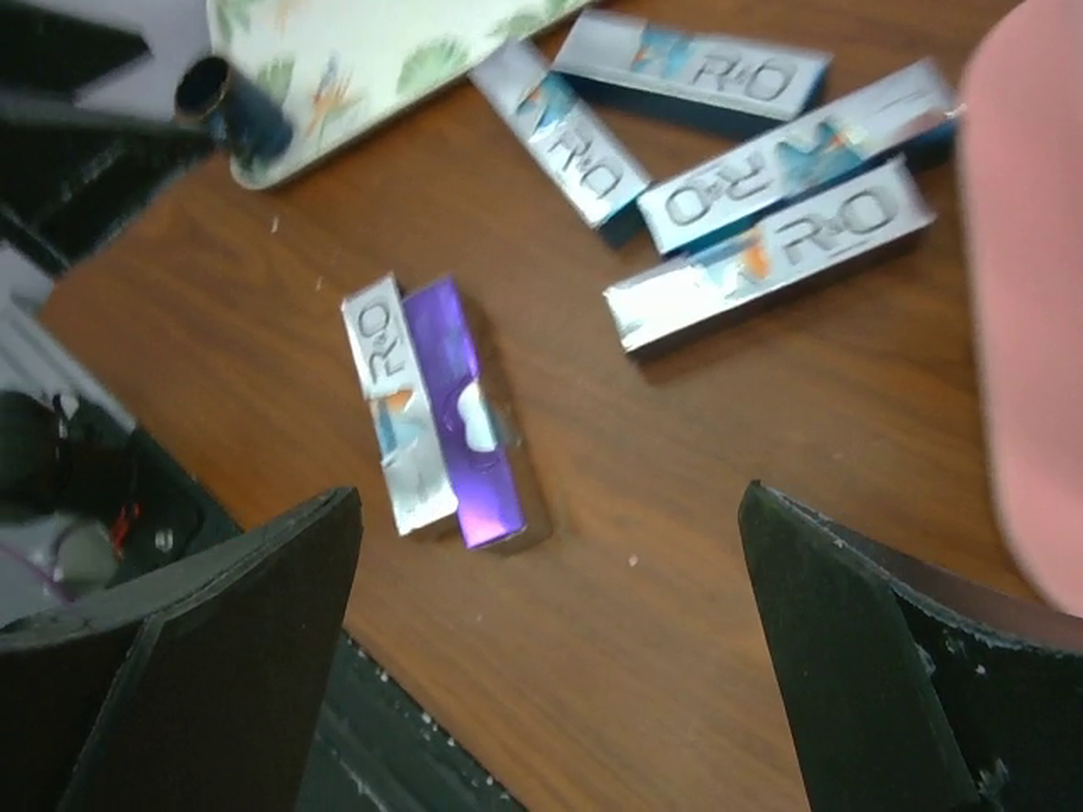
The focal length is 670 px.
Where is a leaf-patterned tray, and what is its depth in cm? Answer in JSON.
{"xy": [344, 63], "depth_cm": 61.2}
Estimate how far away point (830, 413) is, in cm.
40.2
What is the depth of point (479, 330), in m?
0.499
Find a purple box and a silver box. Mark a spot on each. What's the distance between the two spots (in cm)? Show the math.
Purple box: at (491, 472), depth ≈ 41.5 cm
Silver box: at (863, 215), depth ≈ 38.3 cm
Offset across the image ≈ 26.6 cm
Depth offset = 41.5 - 38.3 = 3.2 cm
Distance = √(offset across the image² + depth offset²) = √(26.6² + 3.2²) = 26.8 cm
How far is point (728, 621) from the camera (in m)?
0.393
